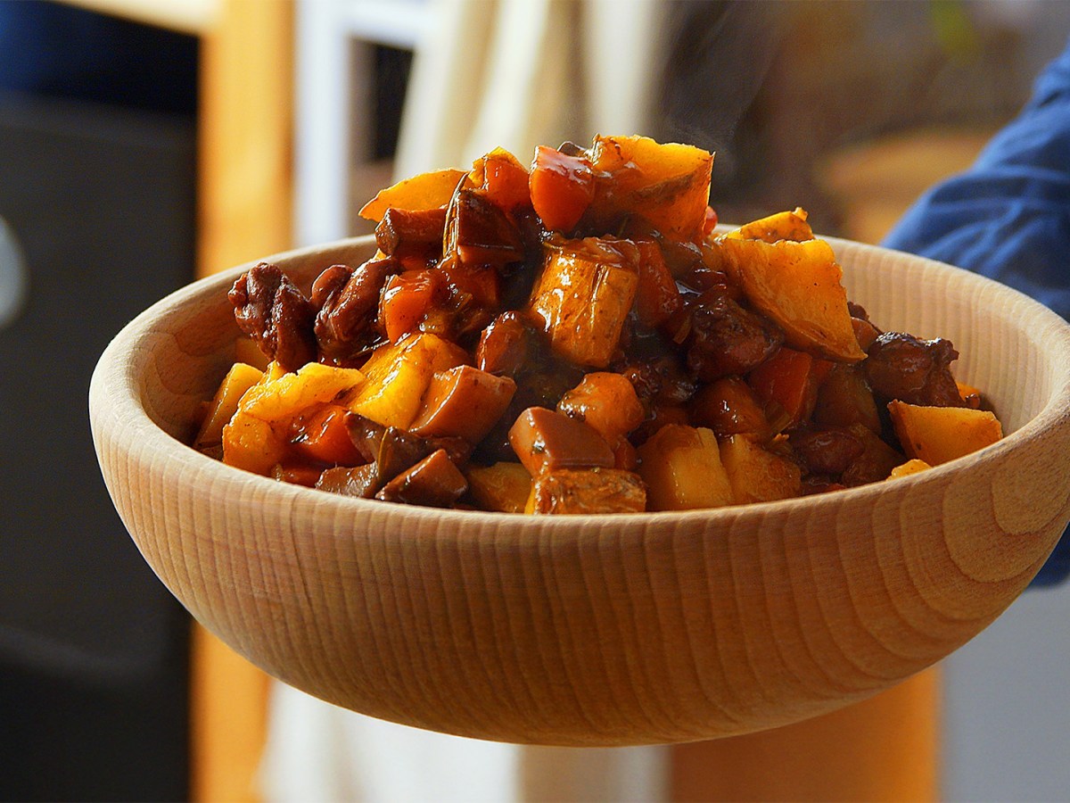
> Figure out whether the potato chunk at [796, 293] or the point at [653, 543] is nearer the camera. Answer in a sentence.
That's the point at [653, 543].
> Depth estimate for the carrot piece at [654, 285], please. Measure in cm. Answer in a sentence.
I'd estimate 39.3 cm.
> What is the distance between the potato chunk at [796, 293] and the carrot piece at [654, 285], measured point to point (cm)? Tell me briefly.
Just about 3.1 cm.
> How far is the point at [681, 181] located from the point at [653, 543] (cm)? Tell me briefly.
About 10.4 cm apart.
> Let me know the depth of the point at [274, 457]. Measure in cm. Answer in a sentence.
I'd say 38.8 cm.
